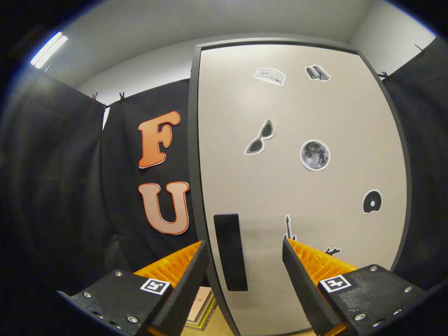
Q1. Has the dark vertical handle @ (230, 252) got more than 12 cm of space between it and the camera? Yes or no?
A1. Yes

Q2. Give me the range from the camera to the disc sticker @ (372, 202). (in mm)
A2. 181 mm

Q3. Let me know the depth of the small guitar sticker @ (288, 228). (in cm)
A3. 20.0 cm

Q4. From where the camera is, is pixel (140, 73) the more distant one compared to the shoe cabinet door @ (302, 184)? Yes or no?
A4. Yes

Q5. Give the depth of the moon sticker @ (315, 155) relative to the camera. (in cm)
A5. 20.4 cm

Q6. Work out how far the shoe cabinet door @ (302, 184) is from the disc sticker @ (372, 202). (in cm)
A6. 12.3 cm

